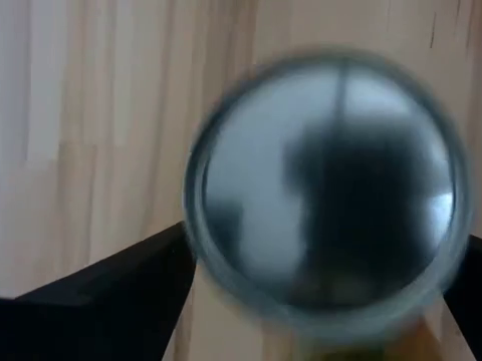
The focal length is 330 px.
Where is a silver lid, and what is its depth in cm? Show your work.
Location: (326, 196)
Edges: (218, 283), (440, 111)
Apparent size = √((440 - 218)² + (283 - 111)²) = 281 px
Real size ≈ 6.4 cm
Distance from the camera = focal length × real size / apparent size = 330 × 6.4 / 281 = 7.5 cm
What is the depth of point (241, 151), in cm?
7.5
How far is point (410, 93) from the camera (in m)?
0.072
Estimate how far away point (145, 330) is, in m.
0.074
